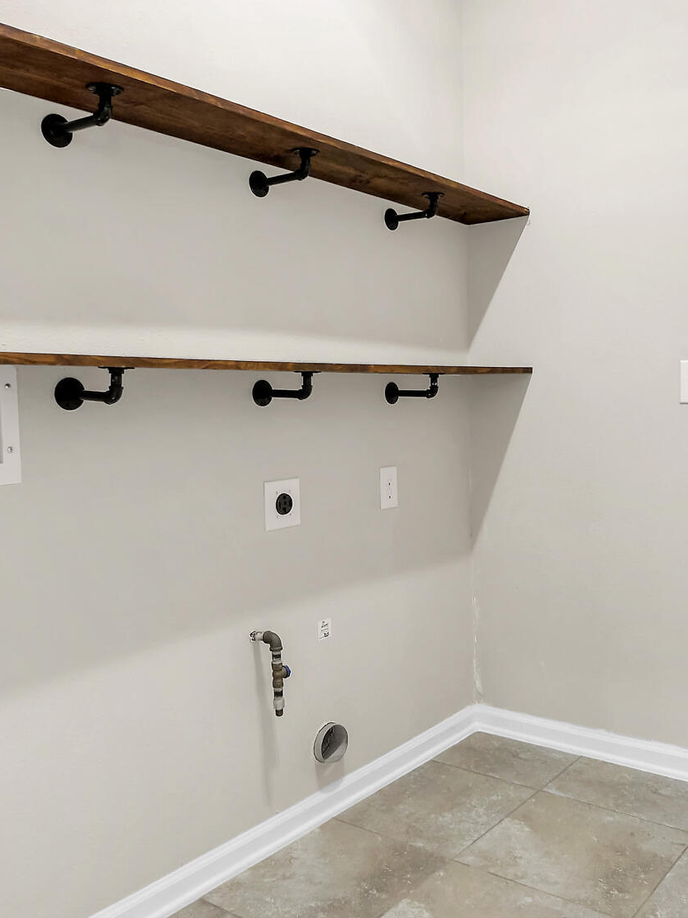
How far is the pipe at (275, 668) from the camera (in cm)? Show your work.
Endpoints: (255, 630), (281, 716)
True span ≈ 22.2 cm
Apparent span = √((281 − 255)² + (716 − 630)²) = 90 px
Focal length ≈ 830 px
Distance from the camera = focal length × true span ÷ apparent span = 830 × 22.2 ÷ 90 = 204.7 cm
